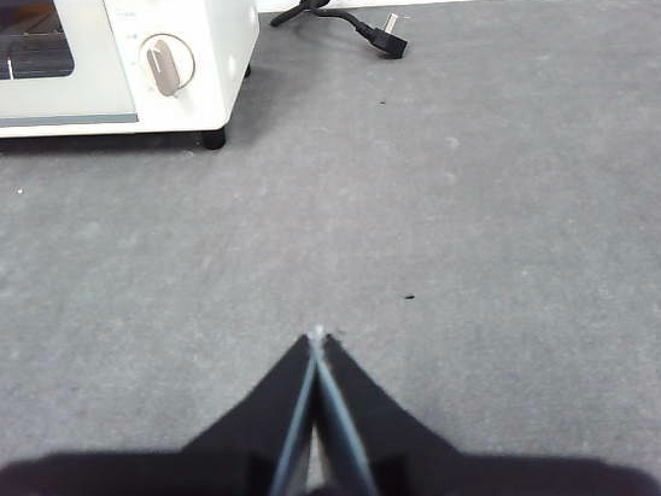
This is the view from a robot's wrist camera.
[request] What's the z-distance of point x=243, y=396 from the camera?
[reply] 9.9 in
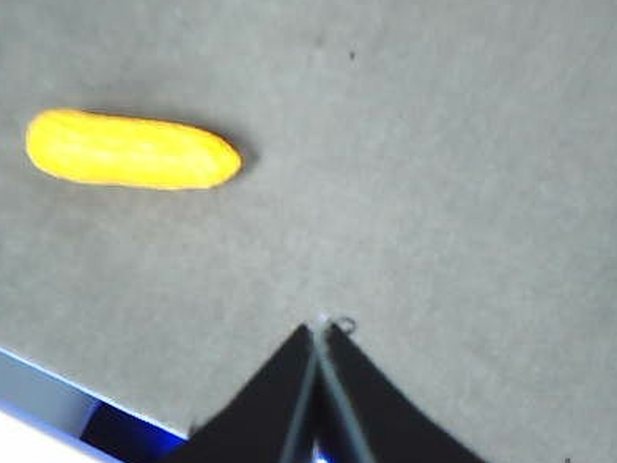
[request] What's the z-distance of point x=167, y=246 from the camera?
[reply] 17.6 in
